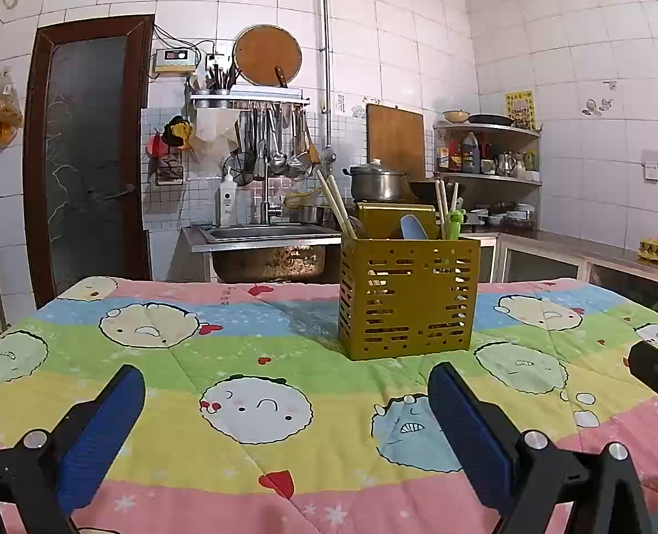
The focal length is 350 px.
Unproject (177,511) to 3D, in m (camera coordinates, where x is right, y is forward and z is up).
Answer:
(-0.084, 0.151, -0.144)

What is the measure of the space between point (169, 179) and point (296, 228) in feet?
1.97

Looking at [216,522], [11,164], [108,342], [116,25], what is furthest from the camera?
[116,25]

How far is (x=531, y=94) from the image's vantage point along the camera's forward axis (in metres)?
1.86

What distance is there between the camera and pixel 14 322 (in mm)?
1202

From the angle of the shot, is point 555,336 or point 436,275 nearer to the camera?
point 436,275

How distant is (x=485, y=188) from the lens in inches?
89.82

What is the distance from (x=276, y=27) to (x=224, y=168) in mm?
842

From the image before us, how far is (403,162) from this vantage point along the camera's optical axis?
6.601ft

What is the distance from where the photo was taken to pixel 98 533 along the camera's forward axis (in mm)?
116

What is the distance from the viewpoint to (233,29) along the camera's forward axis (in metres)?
1.43

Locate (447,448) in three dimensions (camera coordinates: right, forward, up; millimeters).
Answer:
(93, 223, -133)

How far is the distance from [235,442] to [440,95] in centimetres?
244.2

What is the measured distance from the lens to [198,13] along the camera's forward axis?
4.368 feet

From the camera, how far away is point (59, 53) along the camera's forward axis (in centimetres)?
106.4

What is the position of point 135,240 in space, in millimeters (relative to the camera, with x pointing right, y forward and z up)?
(-914, 1462, 132)

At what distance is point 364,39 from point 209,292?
6.312ft

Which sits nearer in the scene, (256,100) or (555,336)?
(555,336)

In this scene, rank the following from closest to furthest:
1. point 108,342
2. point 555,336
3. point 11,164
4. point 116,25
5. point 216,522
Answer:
point 216,522 < point 108,342 < point 555,336 < point 11,164 < point 116,25

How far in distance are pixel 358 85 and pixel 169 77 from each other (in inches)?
41.08

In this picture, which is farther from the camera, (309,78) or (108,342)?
(309,78)

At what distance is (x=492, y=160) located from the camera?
1977 mm

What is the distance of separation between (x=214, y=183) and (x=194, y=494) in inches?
61.95
